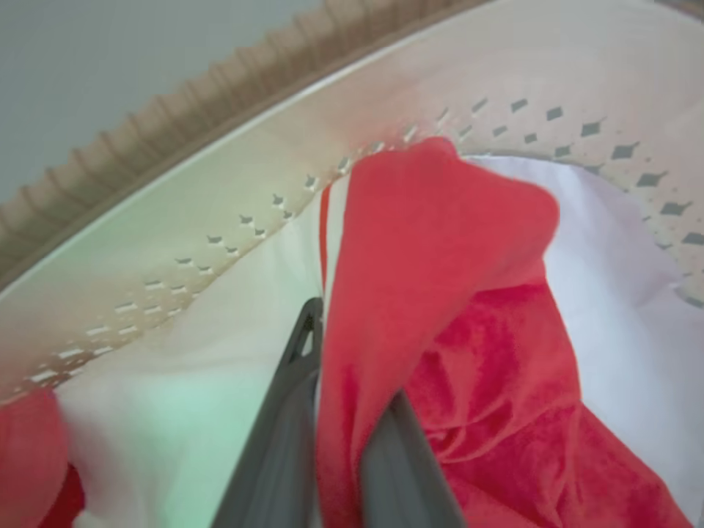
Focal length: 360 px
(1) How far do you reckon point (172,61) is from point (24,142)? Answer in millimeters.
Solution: 120 millimeters
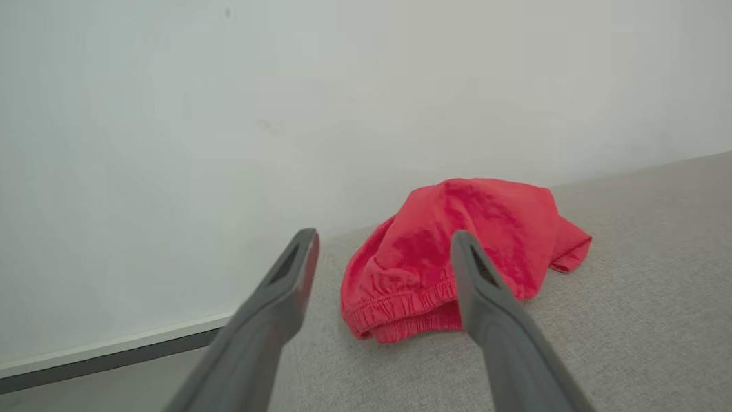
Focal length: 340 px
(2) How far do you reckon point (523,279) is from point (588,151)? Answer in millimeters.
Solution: 656 millimeters
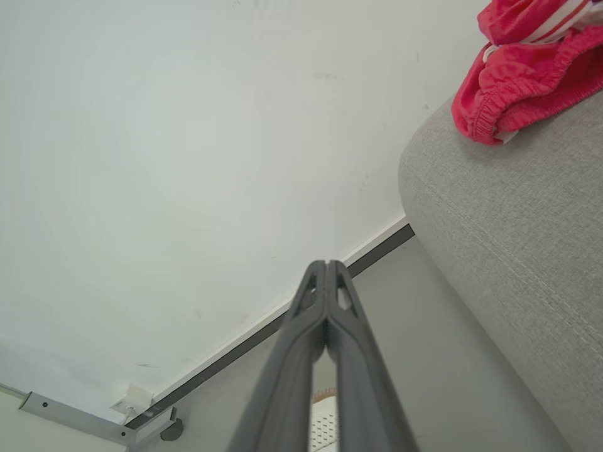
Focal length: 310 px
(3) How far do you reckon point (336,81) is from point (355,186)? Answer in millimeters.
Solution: 218 millimeters
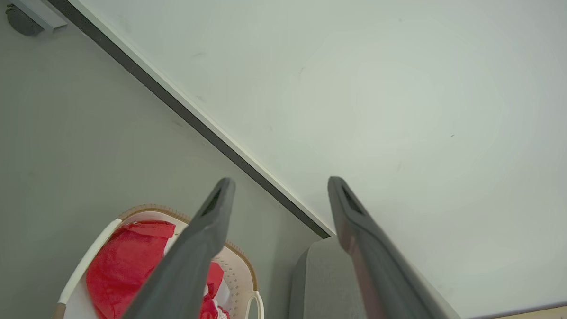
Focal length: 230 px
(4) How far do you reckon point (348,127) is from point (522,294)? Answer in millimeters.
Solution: 1402 millimeters
